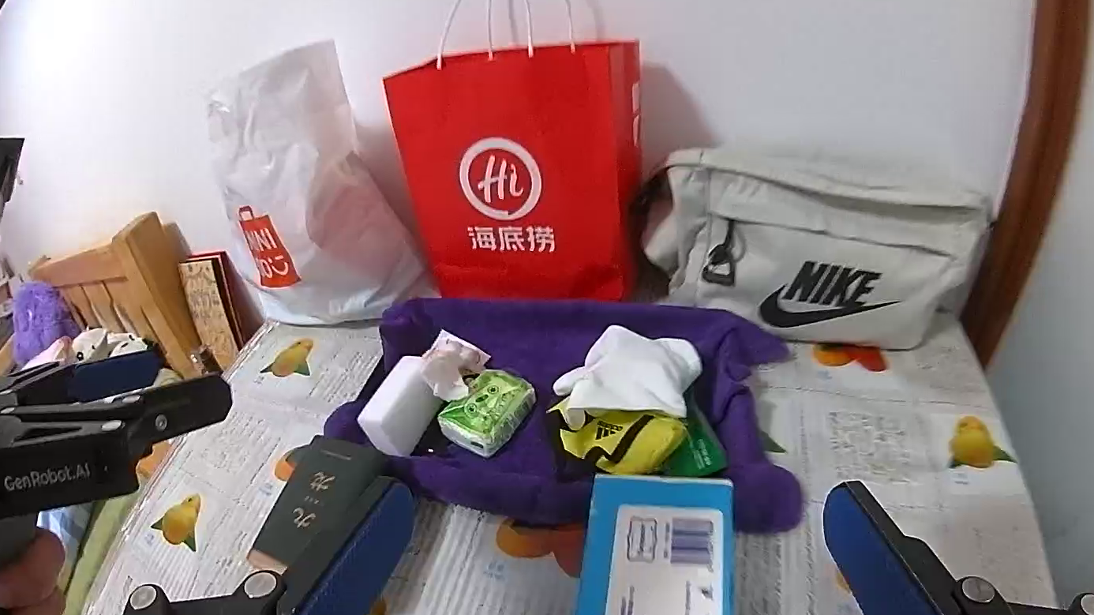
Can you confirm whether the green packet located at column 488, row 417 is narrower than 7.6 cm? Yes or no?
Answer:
Yes.
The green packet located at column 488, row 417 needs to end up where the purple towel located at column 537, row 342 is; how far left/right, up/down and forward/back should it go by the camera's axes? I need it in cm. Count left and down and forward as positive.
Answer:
(-2.3, -6.1, 10.6)
